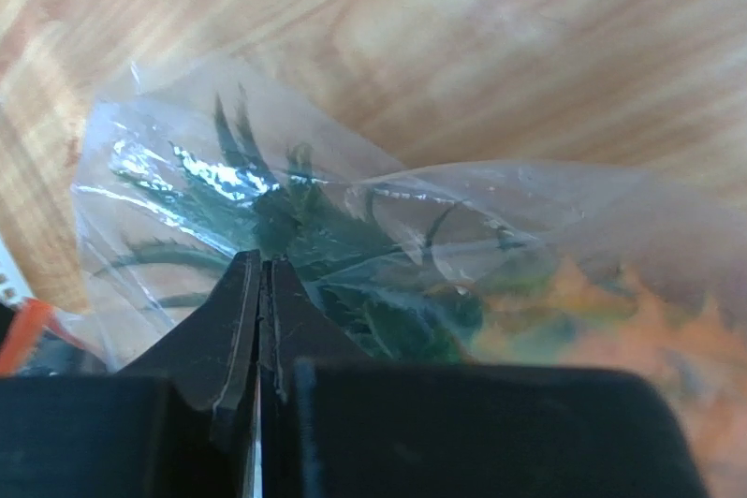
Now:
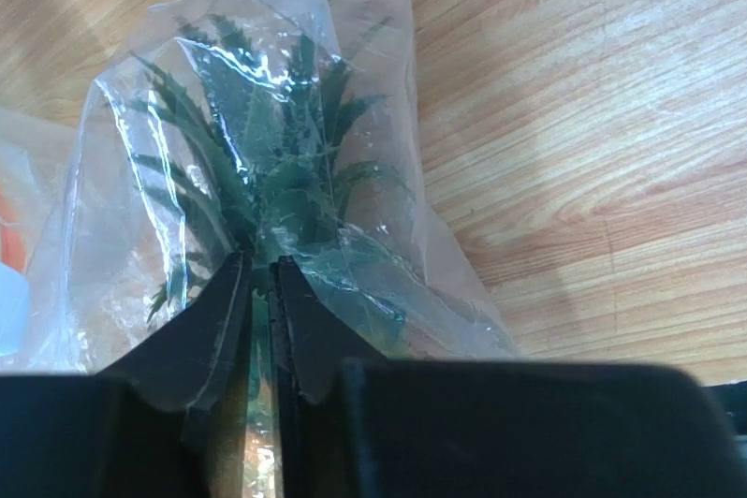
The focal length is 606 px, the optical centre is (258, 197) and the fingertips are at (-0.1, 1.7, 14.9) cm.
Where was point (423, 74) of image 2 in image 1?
[568, 75]
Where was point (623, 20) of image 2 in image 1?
out of view
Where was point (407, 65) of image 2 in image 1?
[546, 64]
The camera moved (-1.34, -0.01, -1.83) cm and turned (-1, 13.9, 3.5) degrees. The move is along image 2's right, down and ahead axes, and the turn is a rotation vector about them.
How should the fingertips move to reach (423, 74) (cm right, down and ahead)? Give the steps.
In image 1: (568, 75)
Lens distortion: small
With the camera's turn undone = (568, 75) rotated by (1, -13.9, -3.5) degrees = (393, 62)
Disparity in x = 393 − 423 = -30 px
Pixels from centre = 393 − 258 = 135 px
Depth = (focal length × move right − pixels from centre × move ahead) / disparity = (606 × (-1.34) − 135 × (-1.83)) / (-30) = (-812.04 − (-247.05)) / (-30) = -564.99 / (-30) = 18.8 cm
Right of the camera = (x − centre x) × depth / focal length = (423 − 258) × 18.8 / 606 = 5.1 cm
Down from the camera = (y − centre y) × depth / focal length = (74 − 197) × 18.8 / 606 = -3.8 cm
Offset = (right, down, depth) − fingertips = (5.1, -3.8, 18.8) − (-0.1, 1.7, 14.9) = (5.2, -5.5, 3.9) cm
Would closing now pinch that exact spot? no
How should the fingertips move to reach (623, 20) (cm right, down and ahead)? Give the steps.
In image 1: out of view, so can't triangulate
Estimated depth ≈ 16.6 cm
Right of the camera = (x − centre x) × depth / focal length = (623 − 258) × 16.6 / 606 = 10.0 cm
Down from the camera = (y − centre y) × depth / focal length = (20 − 197) × 16.6 / 606 = -4.8 cm
Offset = (right, down, depth) − fingertips = (10.0, -4.8, 16.6) − (-0.1, 1.7, 14.9) = (10.1, -6.5, 1.7) cm
Would closing now pinch that exact spot? no
